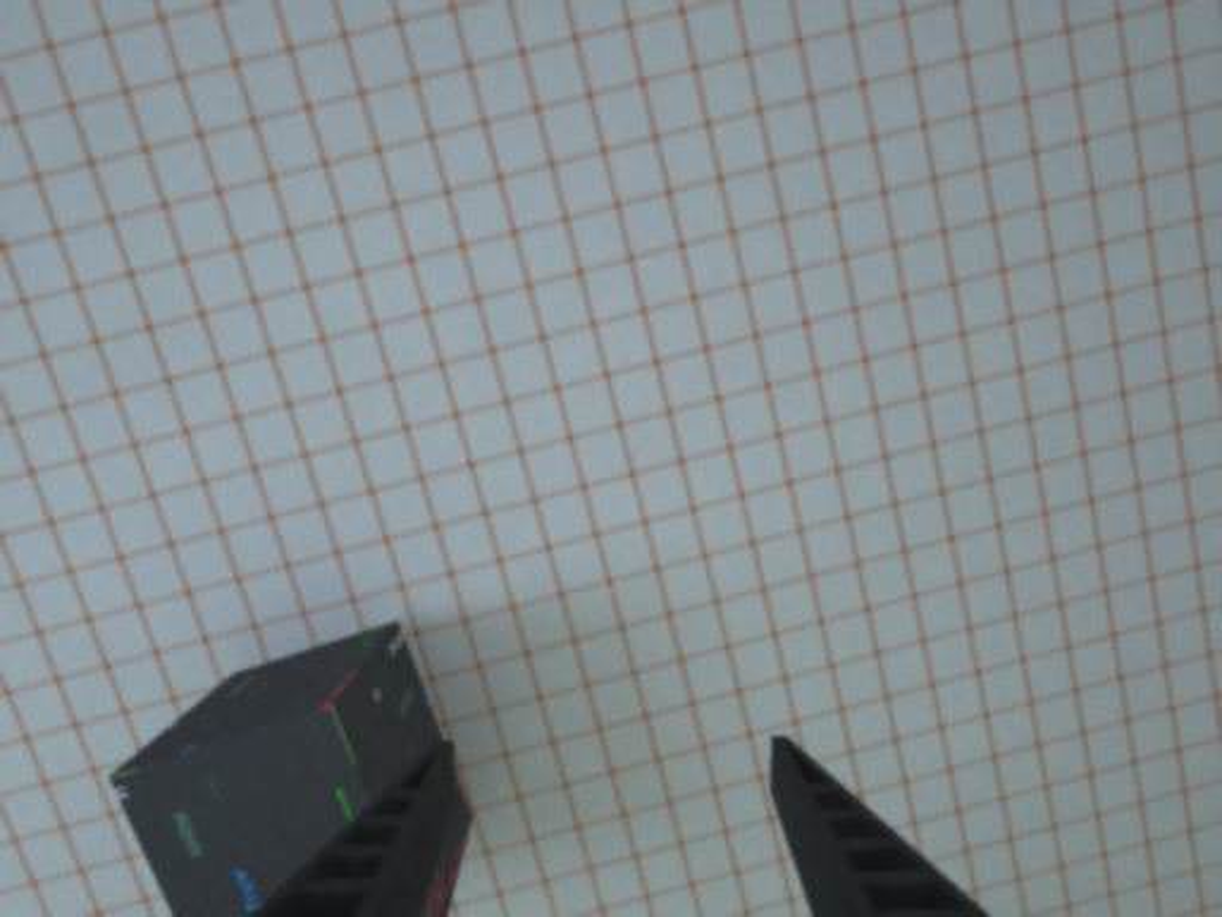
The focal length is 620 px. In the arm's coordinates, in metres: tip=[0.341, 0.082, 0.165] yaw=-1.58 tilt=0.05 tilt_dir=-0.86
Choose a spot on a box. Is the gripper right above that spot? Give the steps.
Box: pixel (282, 772)
Where the gripper would land: (593, 516)
Gap right in the picture ≈ -0.119 m
Gap up in the picture ≈ -0.078 m
Picture right, in the arm's axes = (cos(yaw), sin(yaw)) = (cos(-1.58), sin(-1.58)) = (-0.009, -1.000)
Picture up, in the arm's axes = (-sin(yaw), cos(yaw)) = (1.000, -0.009)
Move = gap right × picture right + gap up × picture up = -0.119 × (-0.009, -1.000) + (-0.078) × (1.000, -0.009) = (-0.077, 0.120) m
Goal = tip + move = (0.341, 0.082) + (-0.077, 0.120) = (0.264, 0.202) m
Length of the move = √((-0.077)² + 0.120²) = 0.143 m
Lined up (within 0.02 m)? 0.143 ≥ 0.02, so no
